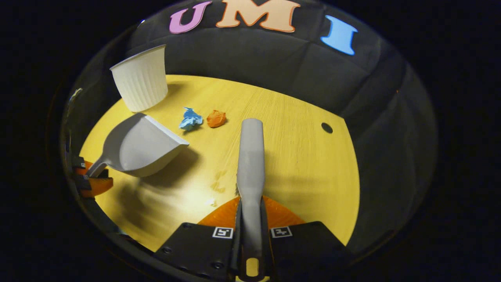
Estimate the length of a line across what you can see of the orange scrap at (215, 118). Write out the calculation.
Actual size ≈ 6.1 cm
Edges: (206, 120), (226, 117)
Size in the image = √((226 - 206)² + (120 - 117)²) = 20 px
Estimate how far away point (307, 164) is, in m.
0.330
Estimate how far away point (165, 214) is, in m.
0.184
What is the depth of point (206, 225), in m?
0.076
